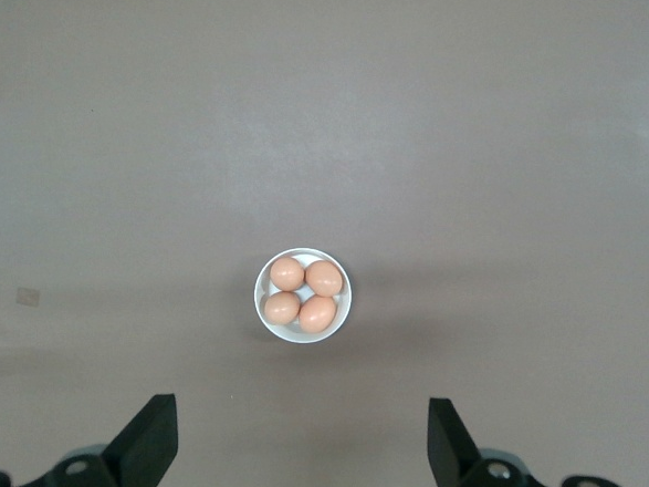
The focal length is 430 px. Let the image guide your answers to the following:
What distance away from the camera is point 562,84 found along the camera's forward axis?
1.784ft

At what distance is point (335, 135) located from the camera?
55.2 centimetres

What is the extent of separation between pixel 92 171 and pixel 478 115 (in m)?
0.50

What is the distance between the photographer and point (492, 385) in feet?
1.91

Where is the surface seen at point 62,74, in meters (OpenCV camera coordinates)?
(-0.331, -0.213, 0.548)

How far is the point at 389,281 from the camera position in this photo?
0.57 metres

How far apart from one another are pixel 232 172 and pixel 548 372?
20.03 inches

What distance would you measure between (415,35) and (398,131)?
0.12 m

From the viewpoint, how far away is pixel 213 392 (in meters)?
0.59

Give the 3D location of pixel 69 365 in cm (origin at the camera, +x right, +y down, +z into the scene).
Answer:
(-34.8, 16.7, 58.4)

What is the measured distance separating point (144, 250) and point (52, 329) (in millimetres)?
168

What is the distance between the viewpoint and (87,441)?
1.948 feet

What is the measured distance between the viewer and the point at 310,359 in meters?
0.58

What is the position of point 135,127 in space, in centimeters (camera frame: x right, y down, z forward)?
(-24.2, -14.8, 55.3)

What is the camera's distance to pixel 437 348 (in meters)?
0.58

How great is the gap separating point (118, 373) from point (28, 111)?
361 millimetres

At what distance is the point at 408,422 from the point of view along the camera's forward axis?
1.929 feet

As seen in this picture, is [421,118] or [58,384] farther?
[58,384]

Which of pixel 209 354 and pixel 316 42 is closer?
pixel 316 42

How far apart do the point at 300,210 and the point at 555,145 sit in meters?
0.34
